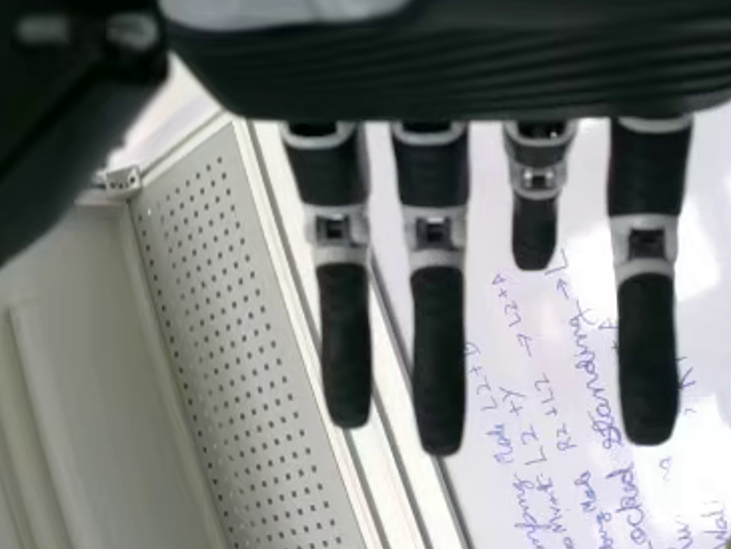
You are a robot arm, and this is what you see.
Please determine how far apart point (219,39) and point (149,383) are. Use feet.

Approximately 4.3 ft

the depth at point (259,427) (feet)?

Approximately 4.2 ft

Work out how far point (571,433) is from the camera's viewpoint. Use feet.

Approximately 3.2 ft

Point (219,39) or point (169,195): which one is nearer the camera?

Point (219,39)

